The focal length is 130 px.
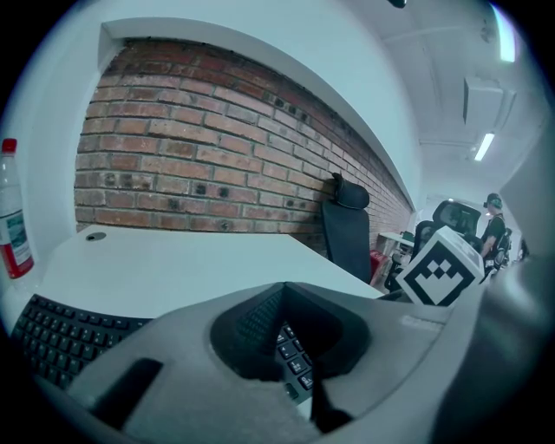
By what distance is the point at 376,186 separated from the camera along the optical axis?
1.051 meters

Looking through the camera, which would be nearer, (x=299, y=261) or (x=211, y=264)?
(x=211, y=264)

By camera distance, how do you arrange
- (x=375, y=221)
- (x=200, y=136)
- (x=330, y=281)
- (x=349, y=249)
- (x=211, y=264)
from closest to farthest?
(x=211, y=264) < (x=330, y=281) < (x=200, y=136) < (x=349, y=249) < (x=375, y=221)

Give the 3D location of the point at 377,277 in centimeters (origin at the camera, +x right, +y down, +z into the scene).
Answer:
(121.6, 70.0, 134.7)

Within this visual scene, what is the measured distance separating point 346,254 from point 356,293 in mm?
331

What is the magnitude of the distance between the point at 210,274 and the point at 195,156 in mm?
361

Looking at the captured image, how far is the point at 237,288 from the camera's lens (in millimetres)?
222

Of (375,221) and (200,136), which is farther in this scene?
(375,221)

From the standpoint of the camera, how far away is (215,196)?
420 millimetres

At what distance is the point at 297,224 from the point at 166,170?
57.8cm

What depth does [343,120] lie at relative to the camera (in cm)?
63.1

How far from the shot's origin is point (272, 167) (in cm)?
50.1

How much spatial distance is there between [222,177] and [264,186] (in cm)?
16.1

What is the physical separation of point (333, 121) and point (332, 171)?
284 mm

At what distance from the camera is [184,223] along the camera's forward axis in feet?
1.265

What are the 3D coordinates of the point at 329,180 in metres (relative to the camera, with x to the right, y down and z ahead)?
(0.270, -0.225, 0.685)

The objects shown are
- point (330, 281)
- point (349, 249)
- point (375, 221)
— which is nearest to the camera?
point (330, 281)

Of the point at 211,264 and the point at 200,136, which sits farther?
the point at 200,136

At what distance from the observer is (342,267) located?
0.536 metres

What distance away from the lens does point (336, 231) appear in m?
0.545

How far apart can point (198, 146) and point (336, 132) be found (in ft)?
2.278

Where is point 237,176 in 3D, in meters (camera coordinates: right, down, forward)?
(-0.154, -0.160, 0.440)

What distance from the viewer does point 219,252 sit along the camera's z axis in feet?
1.083
